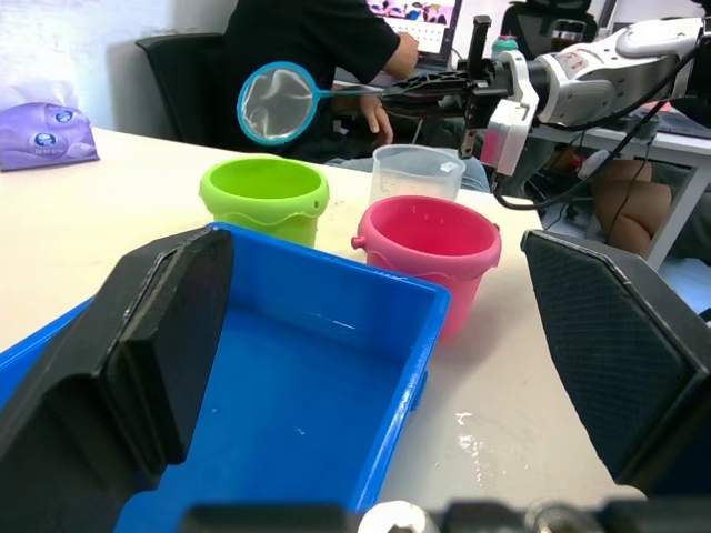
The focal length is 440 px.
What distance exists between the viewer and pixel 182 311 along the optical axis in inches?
2.63

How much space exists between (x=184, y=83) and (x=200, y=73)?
0.074 meters

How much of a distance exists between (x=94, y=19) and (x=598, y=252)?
3.375 feet

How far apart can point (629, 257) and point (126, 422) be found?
0.274ft

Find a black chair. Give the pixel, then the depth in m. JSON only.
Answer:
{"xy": [182, 67], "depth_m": 0.936}

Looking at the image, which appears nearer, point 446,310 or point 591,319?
point 591,319

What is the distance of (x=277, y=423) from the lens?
0.267 m

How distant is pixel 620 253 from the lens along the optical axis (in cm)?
7.5

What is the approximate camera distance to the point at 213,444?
250 mm

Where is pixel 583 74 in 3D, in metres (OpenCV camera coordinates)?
(0.197, -0.163, 0.366)

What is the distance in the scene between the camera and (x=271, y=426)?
10.44 inches

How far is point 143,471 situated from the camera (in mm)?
65

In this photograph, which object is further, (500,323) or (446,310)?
(500,323)

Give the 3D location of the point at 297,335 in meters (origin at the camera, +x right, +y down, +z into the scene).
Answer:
(-0.044, 0.054, 0.339)

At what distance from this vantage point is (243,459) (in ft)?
0.804

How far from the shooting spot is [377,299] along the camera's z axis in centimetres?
31.1

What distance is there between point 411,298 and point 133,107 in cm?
91.0

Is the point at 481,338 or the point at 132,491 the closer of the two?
the point at 132,491
